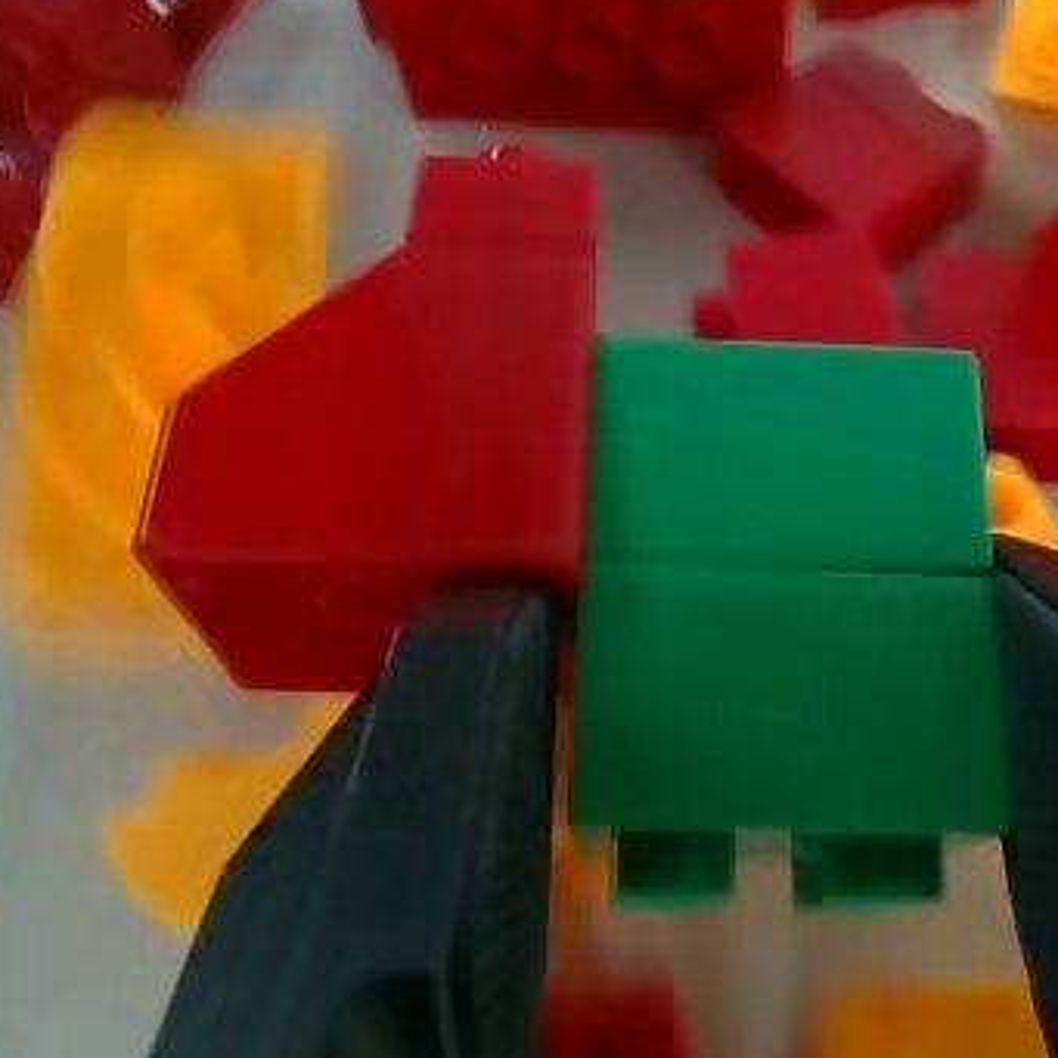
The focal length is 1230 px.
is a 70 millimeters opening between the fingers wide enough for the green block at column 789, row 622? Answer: Yes
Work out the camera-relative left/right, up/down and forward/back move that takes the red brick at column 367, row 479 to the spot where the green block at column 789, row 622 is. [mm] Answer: 31 millimeters right; 11 millimeters down; 1 millimeter forward
